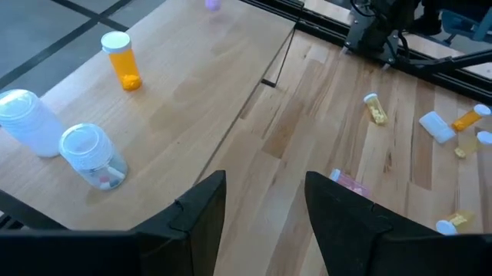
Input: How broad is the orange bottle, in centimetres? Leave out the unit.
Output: 2.4
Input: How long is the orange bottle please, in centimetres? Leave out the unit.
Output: 6.4
